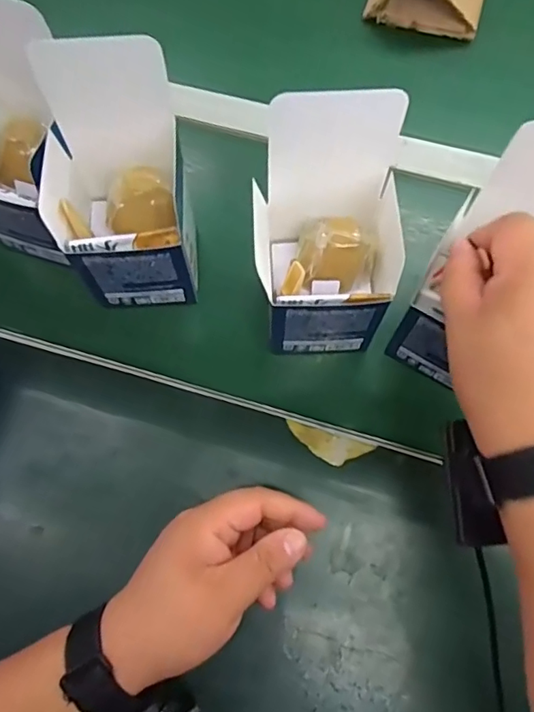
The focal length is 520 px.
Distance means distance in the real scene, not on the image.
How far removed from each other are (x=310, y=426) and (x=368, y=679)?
0.579ft

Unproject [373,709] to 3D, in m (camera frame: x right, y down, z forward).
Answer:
(0.070, 0.234, 0.347)

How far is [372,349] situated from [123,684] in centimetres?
29.3

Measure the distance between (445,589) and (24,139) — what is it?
45.8 centimetres

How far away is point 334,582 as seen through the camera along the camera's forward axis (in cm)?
37.6

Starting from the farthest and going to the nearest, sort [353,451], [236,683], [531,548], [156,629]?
[353,451], [236,683], [156,629], [531,548]

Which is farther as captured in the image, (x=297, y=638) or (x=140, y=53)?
(x=297, y=638)

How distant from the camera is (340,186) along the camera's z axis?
1.193ft

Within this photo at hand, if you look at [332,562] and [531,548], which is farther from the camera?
[332,562]

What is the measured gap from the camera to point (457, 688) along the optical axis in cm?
34.5

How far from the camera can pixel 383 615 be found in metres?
0.368

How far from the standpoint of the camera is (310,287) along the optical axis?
38.5 cm

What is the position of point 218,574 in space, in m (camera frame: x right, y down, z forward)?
(-0.027, 0.125, 0.299)

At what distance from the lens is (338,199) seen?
370 mm

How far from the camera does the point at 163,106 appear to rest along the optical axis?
0.345 meters

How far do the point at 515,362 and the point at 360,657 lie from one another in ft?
0.782

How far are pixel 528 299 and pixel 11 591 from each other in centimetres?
37.9

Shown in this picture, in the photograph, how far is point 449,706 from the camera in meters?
0.343

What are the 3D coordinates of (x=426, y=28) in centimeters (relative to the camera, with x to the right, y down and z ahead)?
(16.5, -34.1, 54.5)

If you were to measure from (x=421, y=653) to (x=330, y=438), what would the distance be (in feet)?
0.520

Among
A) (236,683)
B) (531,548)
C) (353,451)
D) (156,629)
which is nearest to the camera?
(531,548)

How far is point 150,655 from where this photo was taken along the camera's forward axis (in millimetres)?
289
